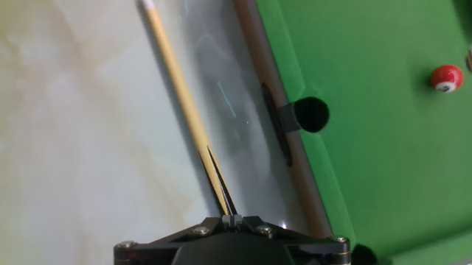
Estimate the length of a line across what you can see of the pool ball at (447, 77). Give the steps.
Actual size: about 2.4 cm
Edge pixels: (447, 65), (447, 92)
Size in pixels = 92 - 65 = 27 px
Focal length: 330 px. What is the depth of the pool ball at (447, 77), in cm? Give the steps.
Distance = focal length * actual size / size in pixels = 330 * 2.4 / 27 = 29.3 cm
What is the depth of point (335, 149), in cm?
31.0
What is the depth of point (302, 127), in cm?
29.7
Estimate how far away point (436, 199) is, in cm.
31.3
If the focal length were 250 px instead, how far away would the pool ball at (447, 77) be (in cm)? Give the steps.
Distance = focal length * actual size / size in pixels = 250 * 2.4 / 27 = 22.2 cm
